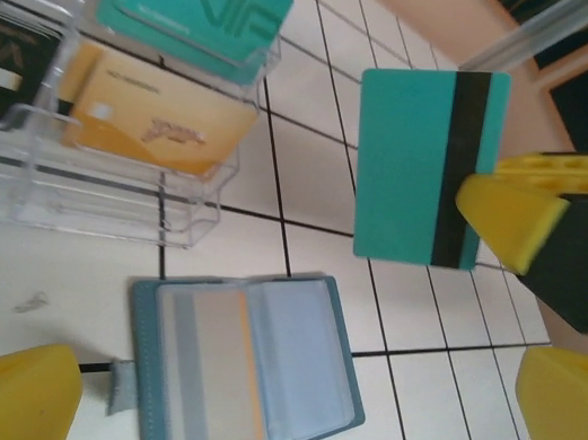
Question: Tell me: which way should the gripper move sideways to avoid the teal card at (413, 161), left or right?
Answer: left

Question: Please indicate whether the robot's gripper is to the left or right of the orange-tan card at (218, 370) in the image.
Answer: right

Question: To get to the teal card at (413, 161), does the orange-tan card at (218, 370) need to travel up or down in the frame?
Answer: up

Question: Assess: does a 0.2 m forward motion of the gripper leave the fingertips short of the teal card at (413, 161)? Return a boolean.
Answer: false

Question: Would moving the gripper ahead by 0.3 m leave its fingertips short of the orange-tan card at (218, 370)? Return a boolean.
Answer: false

